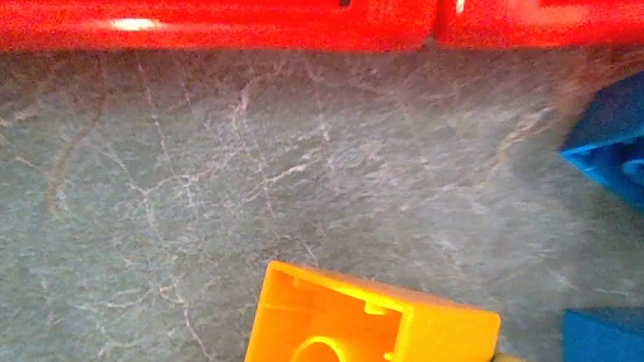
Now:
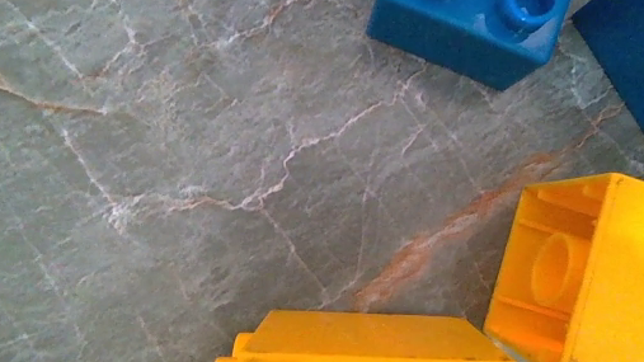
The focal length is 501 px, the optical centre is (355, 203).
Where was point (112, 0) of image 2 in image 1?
out of view
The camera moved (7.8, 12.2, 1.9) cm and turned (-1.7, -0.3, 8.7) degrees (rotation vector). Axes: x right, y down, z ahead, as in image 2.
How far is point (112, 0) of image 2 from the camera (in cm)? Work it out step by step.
Match in image 1: out of view, so can't triangulate
Depth ≈ 9.7 cm
